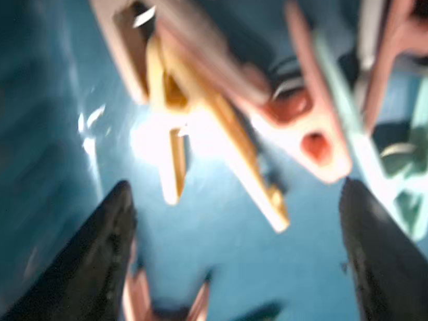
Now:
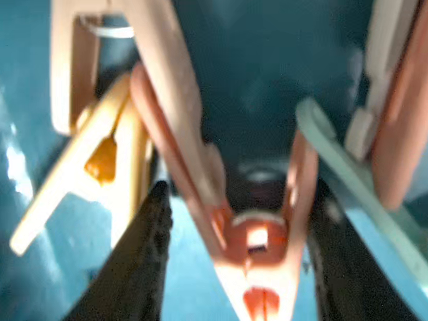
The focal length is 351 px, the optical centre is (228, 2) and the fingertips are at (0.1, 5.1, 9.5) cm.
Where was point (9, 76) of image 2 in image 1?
[81, 57]
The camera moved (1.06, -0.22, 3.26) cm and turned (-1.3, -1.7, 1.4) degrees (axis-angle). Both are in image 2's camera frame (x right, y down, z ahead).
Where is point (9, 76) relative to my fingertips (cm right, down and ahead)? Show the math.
Same point in image 1: (81, 57)
Lens distortion: small
With the camera's turn undone = (81, 57) rotated by (1.3, 1.7, -1.4) degrees = (95, 52)
Shift in x = 95 − 9 = 86 px
Pixels from centre = 95 − 228 = -133 px
Depth = (focal length × move right − pixels from centre × move ahead) ÷ shift = (351 × 1.06 − (-133) × 3.26) ÷ 86 = (372.06 − (-433.58)) ÷ 86 = 805.64 ÷ 86 = 9.4 cm
Right of the camera = (x − centre x) × depth ÷ focal length = (9 − 228) × 9.4 ÷ 351 = -5.9 cm
Down from the camera = (y − centre y) × depth ÷ focal length = (76 − 2) × 9.4 ÷ 351 = 2.0 cm
Offset = (right, down, depth) − fingertips = (-5.9, 2.0, 9.4) − (0.1, 5.1, 9.5) = (-6.0, -3.1, -0.1) cm
Between the fingers? no
